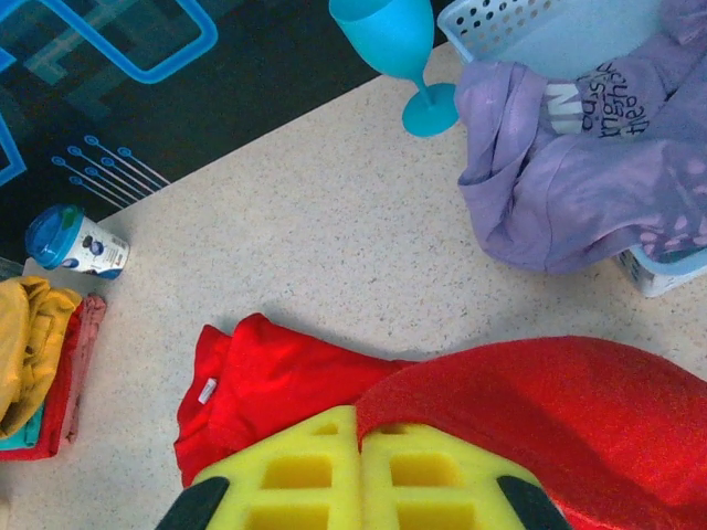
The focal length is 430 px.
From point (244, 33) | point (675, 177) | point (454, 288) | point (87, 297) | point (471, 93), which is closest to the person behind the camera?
point (675, 177)

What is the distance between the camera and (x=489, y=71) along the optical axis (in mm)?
360

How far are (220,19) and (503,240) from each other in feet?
1.29

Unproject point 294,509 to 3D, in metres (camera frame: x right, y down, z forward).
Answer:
(-0.008, 0.033, 0.058)

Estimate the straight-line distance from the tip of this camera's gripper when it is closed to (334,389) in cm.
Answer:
32.5

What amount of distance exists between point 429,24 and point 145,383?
20.54 inches

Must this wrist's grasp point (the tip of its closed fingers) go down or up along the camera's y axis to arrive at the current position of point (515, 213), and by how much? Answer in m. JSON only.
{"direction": "up", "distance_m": 0.079}

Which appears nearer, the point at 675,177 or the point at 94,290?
the point at 675,177

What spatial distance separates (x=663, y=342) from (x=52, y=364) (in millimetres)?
664

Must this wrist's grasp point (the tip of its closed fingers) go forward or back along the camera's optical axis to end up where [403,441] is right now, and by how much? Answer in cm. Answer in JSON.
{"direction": "back", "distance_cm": 1.9}

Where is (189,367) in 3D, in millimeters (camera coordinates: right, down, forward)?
(-201, 119, 524)

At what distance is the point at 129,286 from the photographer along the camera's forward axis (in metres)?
0.64

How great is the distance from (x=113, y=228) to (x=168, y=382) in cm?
33.7

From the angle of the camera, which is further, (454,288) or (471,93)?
(454,288)

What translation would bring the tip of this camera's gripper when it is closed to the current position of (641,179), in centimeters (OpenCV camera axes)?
(19.2, -9.5, 19.6)

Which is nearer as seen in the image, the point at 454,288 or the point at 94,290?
the point at 454,288

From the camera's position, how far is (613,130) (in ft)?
1.18

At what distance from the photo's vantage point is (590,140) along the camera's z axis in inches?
12.23

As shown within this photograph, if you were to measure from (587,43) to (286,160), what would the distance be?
1.211 ft

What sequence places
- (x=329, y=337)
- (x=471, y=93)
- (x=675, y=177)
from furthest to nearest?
(x=329, y=337)
(x=471, y=93)
(x=675, y=177)

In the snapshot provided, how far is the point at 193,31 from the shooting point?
48.6 cm

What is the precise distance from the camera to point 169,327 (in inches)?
22.33

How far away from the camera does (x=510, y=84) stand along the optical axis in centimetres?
34.9

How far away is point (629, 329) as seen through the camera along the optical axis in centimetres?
32.8

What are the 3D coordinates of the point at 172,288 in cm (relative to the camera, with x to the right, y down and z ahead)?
(-25.1, 2.7, 59.3)

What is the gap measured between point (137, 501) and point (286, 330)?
10.51 inches

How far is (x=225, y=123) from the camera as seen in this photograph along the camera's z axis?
60.3 cm
